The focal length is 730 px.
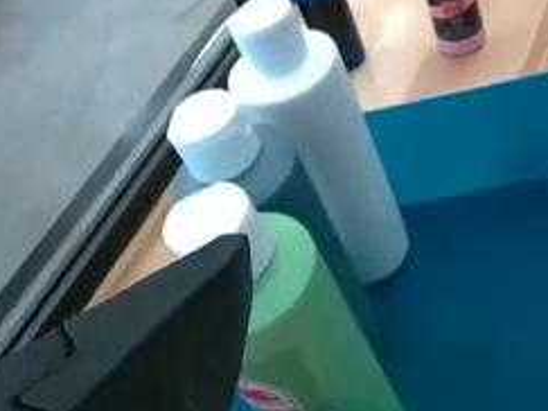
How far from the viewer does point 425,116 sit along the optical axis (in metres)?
0.375

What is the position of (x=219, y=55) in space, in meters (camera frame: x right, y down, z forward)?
(-0.040, -0.115, 0.565)

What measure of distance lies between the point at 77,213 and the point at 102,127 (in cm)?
34.4

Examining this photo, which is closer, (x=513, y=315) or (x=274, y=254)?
(x=274, y=254)

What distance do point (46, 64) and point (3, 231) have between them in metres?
0.774

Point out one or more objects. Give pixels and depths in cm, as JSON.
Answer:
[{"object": "green bottle", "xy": [305, 337], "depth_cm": 24.0}]

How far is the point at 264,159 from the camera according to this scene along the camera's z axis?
27.2 centimetres

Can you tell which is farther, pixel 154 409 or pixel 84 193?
pixel 84 193

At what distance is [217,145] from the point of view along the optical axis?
0.841 feet

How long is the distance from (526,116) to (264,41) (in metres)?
0.157

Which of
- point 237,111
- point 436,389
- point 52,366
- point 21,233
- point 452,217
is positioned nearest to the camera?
point 52,366

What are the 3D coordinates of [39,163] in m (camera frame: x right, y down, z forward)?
(-0.668, -0.127, 2.248)

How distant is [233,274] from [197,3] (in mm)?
2569

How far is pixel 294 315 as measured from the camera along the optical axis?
0.763 feet

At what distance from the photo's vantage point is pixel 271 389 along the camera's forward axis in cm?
25.2

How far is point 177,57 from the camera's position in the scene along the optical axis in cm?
237.8

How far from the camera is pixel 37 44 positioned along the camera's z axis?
2.760 metres

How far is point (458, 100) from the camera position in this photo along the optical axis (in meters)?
0.366
